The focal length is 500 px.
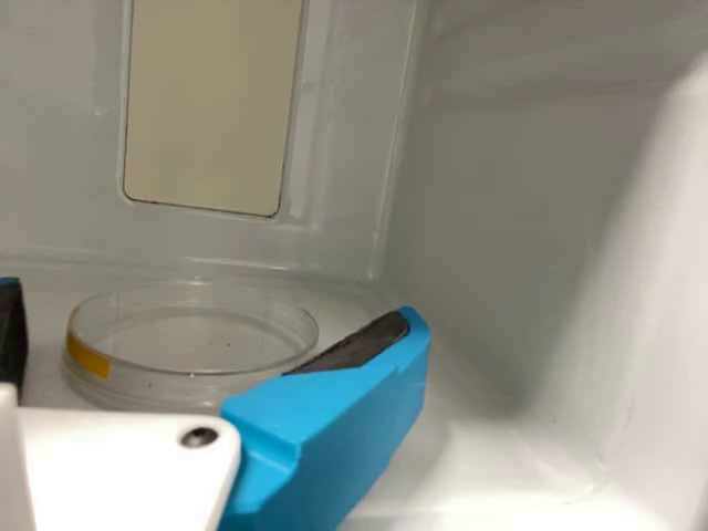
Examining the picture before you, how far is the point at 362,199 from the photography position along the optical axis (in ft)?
1.055

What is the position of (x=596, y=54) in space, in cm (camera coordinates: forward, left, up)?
(16.9, -8.2, 7.1)

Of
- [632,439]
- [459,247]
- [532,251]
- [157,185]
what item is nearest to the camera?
[632,439]

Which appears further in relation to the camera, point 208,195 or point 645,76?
point 208,195

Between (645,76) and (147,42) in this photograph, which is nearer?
(645,76)

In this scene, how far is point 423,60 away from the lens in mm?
294

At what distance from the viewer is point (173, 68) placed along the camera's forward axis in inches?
11.04

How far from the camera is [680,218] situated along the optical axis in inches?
5.29

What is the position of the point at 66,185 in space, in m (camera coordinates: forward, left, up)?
(0.290, 0.166, 0.046)

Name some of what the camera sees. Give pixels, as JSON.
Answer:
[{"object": "clear petri dish", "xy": [190, 337]}]

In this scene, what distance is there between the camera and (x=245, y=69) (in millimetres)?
286

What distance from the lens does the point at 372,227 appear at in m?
0.327

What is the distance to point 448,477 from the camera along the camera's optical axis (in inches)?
5.84

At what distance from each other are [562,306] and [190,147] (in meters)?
0.224

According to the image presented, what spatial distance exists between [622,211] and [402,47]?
192mm

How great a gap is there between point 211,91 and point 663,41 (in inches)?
8.89

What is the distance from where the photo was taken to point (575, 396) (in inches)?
6.54

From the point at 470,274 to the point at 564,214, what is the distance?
0.214ft
